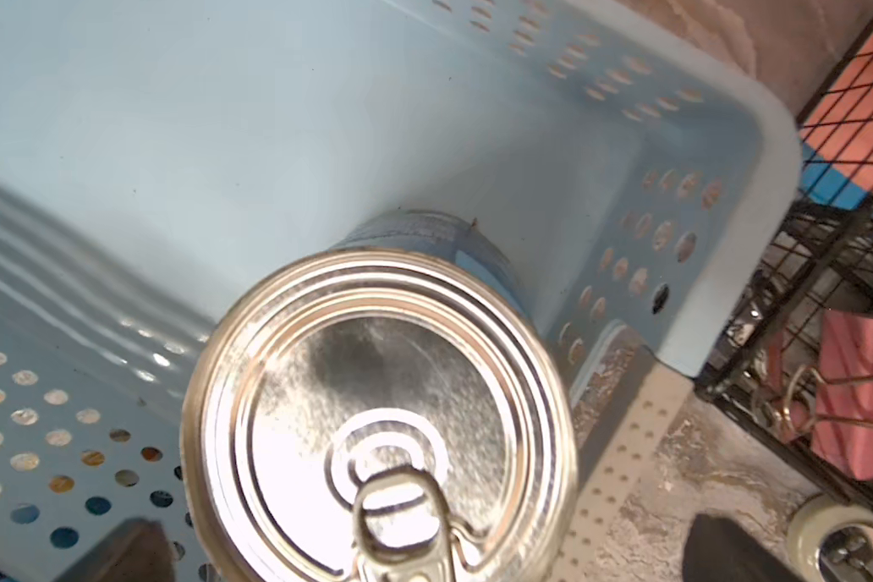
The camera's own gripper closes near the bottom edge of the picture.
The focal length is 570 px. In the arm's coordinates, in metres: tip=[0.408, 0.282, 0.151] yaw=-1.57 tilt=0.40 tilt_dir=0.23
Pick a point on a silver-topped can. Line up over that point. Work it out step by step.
Silver-topped can: at (382, 454)
Spot straight below the gripper: (451, 464)
Error right in the image ~ -0.016 m
Error up in the image ~ 0.001 m
Image right, in the arm's axes = (cos(yaw), sin(yaw)) = (cos(-1.57), sin(-1.57)) = (0.001, -1.000)
Image up, in the arm's axes = (-sin(yaw), cos(yaw)) = (1.000, 0.001)
Move = error right * image right + error up * image up = -0.016 * (0.001, -1.000) + 0.001 * (1.000, 0.001) = (0.001, 0.016) m
Goal = tip + move = (0.408, 0.282) + (0.001, 0.016) = (0.409, 0.298) m
Distance to move = sqrt(0.001**2 + 0.016**2) = 0.016 m
Lined up already (within 0.02 m)? 0.016 < 0.02, so yes
